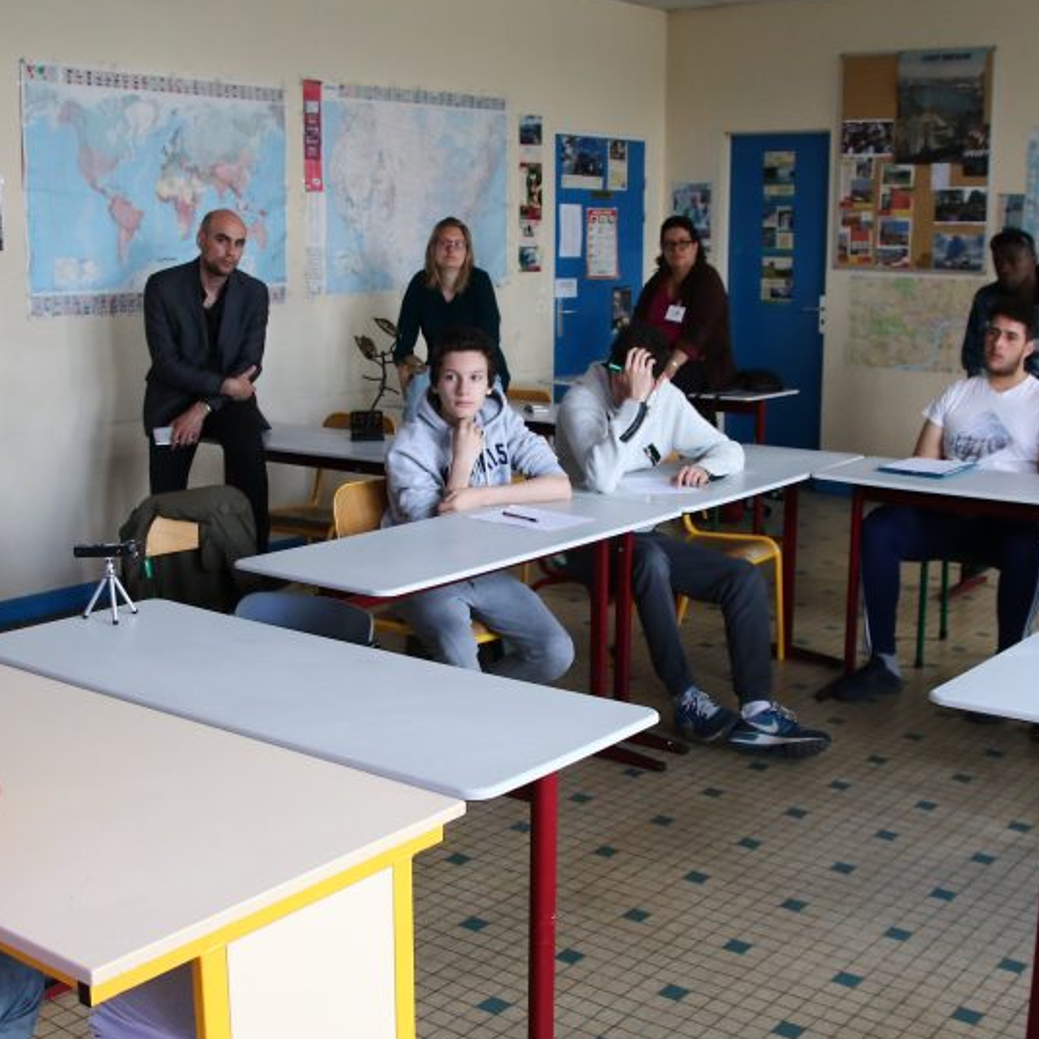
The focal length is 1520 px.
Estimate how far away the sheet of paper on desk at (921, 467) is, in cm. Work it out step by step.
Endpoints: (880, 464), (968, 471)
True size ≈ 27.8 cm
Size in the image = √((968 - 880)² + (471 - 464)²) = 88 px
Distance from the camera = focal length · true size / size in the image = 1520 · 27.8 / 88 = 480.2 cm
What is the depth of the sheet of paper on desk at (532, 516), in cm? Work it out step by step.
Endpoints: (477, 512), (585, 523)
True size ≈ 29.2 cm
Size in the image = √((585 - 477)² + (523 - 512)²) = 109 px
Distance from the camera = focal length · true size / size in the image = 1520 · 29.2 / 109 = 407.2 cm
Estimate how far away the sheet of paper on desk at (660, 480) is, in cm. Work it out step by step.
Endpoints: (608, 492), (697, 485)
True size ≈ 27.6 cm
Size in the image = √((697 - 608)² + (492 - 485)²) = 89 px
Distance from the camera = focal length · true size / size in the image = 1520 · 27.6 / 89 = 471.4 cm
